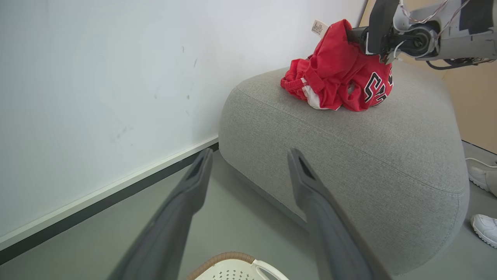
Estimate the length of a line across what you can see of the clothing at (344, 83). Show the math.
Actual size: about 15.4 cm
Endpoints: (313, 53), (369, 107)
Apparent size = sqrt((369 - 313)^2 + (107 - 53)^2) = 78 px
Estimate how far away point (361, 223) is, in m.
0.346
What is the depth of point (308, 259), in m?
0.481
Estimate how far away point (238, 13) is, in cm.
53.1
